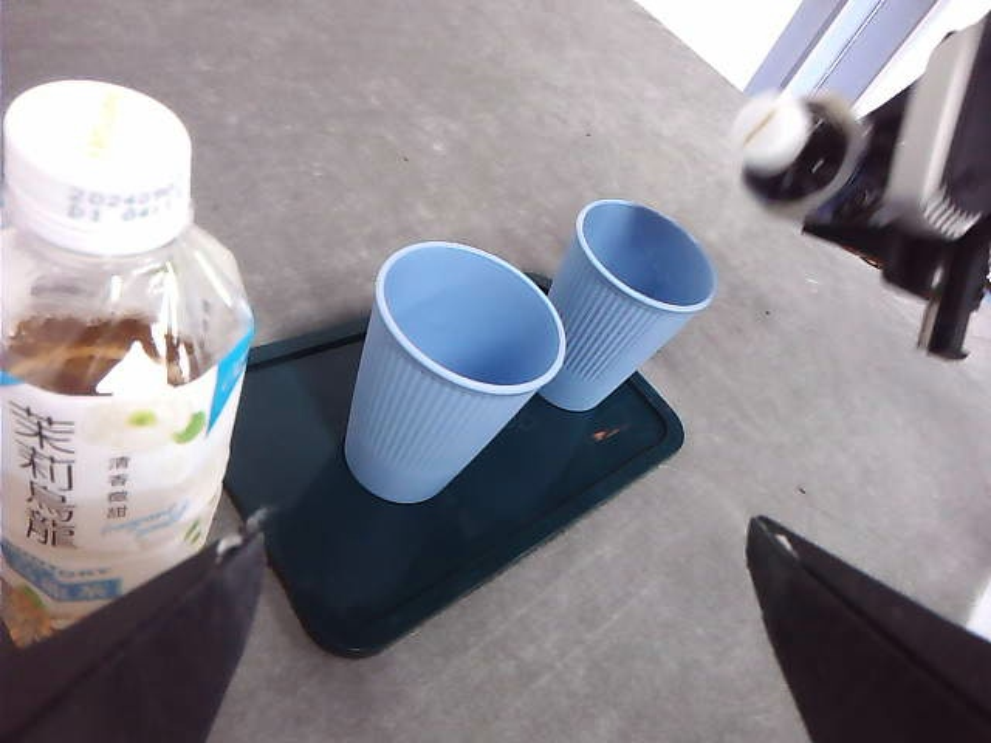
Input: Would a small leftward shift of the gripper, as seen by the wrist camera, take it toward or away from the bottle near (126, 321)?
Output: toward
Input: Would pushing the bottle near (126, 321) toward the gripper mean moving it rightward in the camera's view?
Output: yes
